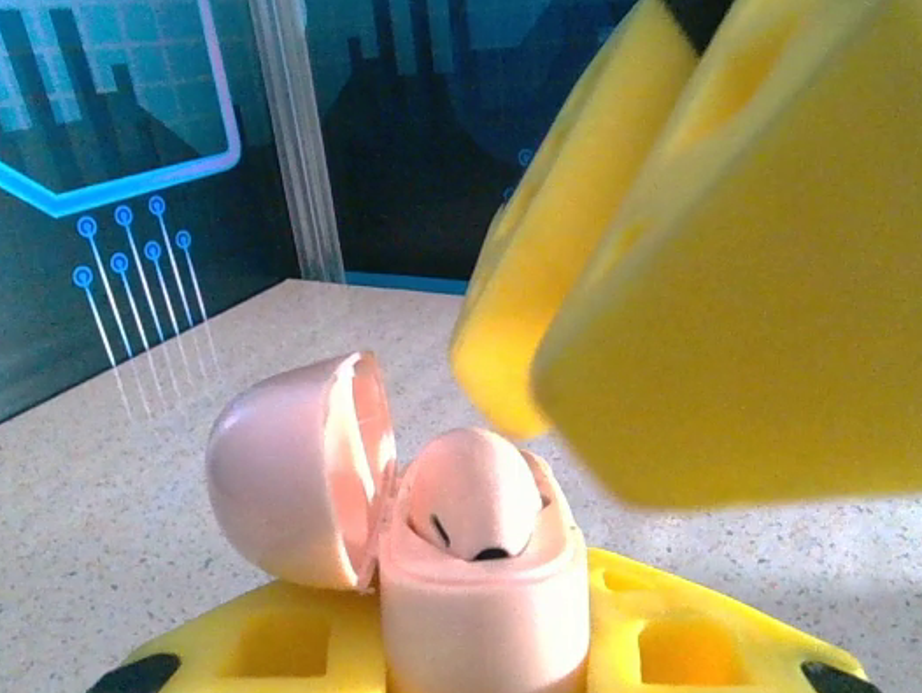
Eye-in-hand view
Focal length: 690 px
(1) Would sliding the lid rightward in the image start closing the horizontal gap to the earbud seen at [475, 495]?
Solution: yes
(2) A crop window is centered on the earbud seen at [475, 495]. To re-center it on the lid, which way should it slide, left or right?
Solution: left
